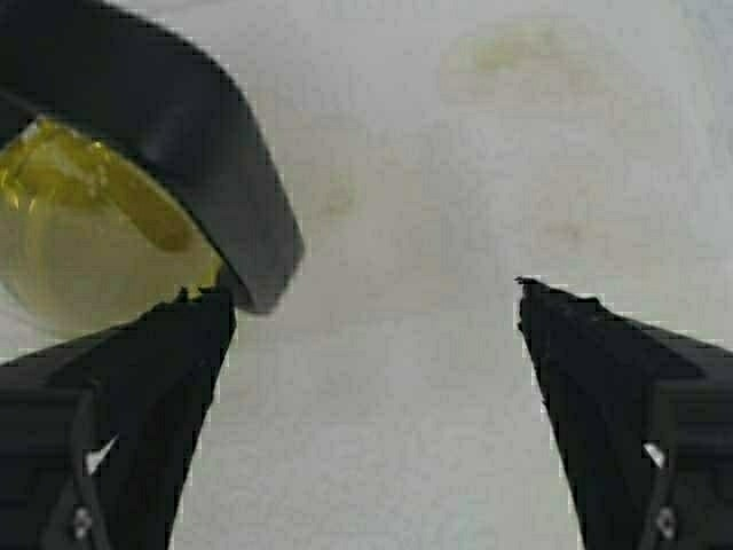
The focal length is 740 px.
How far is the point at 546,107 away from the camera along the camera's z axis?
0.805 feet

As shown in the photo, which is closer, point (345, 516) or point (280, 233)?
point (280, 233)

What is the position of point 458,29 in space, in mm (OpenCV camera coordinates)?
(20, -80, 255)

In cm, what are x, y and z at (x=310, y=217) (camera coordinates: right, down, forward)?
(-2.9, -1.3, 23.9)

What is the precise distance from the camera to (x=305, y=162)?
0.245 meters

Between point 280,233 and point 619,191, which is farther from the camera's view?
point 619,191

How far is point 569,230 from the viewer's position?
232 mm

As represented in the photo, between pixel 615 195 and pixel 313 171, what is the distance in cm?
9.8

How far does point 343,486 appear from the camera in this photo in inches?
8.41

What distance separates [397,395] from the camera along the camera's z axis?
22.0 centimetres

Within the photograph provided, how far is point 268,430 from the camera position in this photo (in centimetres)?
22.0

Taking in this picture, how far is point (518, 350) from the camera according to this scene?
0.222 metres

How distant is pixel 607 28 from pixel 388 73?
0.077 meters

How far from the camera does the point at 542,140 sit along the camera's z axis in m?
0.242

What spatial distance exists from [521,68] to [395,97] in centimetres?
4.4

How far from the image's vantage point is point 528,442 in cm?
21.4

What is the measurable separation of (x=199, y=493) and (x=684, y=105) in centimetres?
19.6

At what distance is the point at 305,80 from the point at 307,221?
52mm

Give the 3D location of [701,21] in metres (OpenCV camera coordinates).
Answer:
(0.103, -0.082, 0.252)
